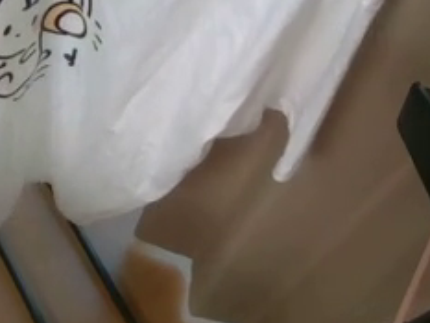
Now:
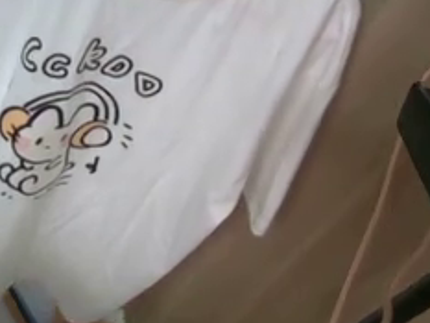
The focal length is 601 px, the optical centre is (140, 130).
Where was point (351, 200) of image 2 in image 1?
out of view
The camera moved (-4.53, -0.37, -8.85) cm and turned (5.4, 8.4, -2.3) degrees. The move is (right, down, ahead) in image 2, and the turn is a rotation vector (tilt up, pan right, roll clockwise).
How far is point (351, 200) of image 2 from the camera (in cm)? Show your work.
Same point in image 1: out of view, so can't triangulate
Depth ~ 71.6 cm
